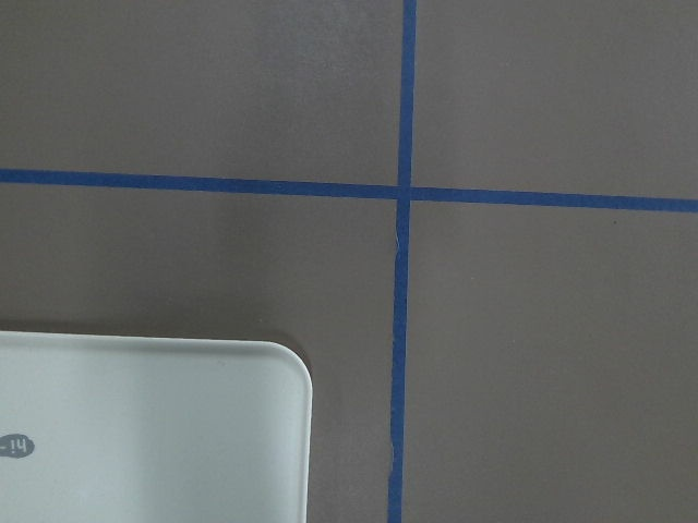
- viewer distance to point (139, 108): 36.9 centimeters
- the tray at (142, 435) camera distance: 35.4 centimeters
- camera-to-point (237, 428) distance: 35.8 centimeters
- depth reading for point (533, 38): 39.1 centimeters
- range to point (74, 422): 35.1 centimeters
